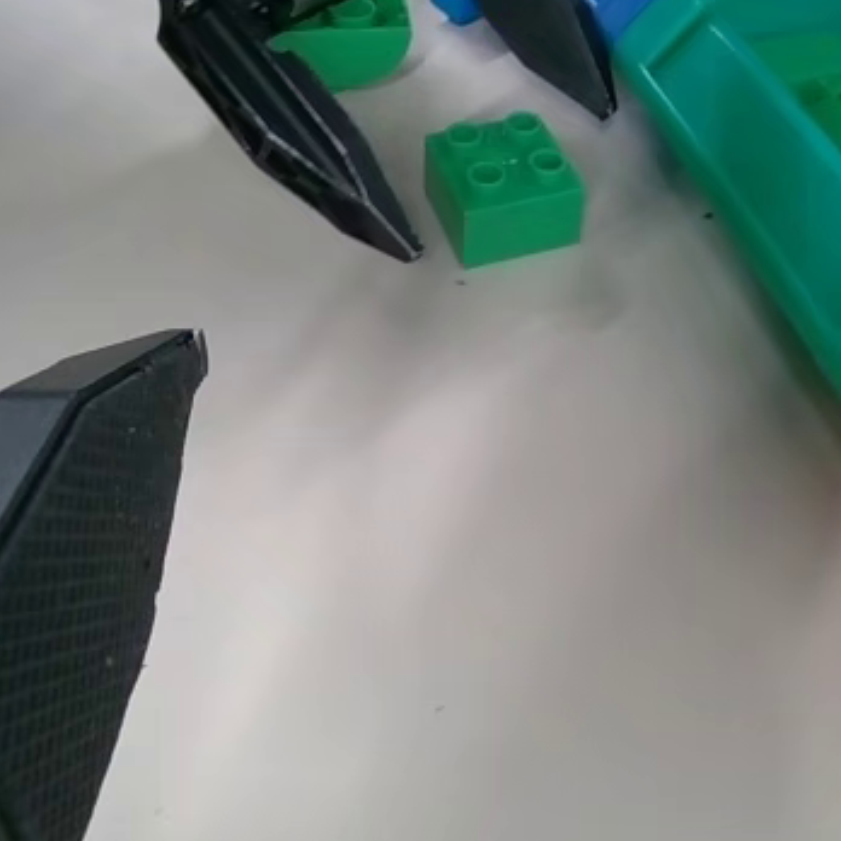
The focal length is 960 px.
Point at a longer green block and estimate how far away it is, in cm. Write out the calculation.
Position in the image: (339, 27)
Edge pixels: (337, 8), (383, 79)
Apparent size = √((383 − 337)² + (79 − 8)²) = 85 px
Actual size ≈ 2.3 cm
Depth = focal length × actual size / apparent size = 960 × 2.3 / 85 = 26.0 cm
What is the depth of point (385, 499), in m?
0.191
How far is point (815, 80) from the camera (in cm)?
24.0
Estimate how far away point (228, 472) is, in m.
0.193
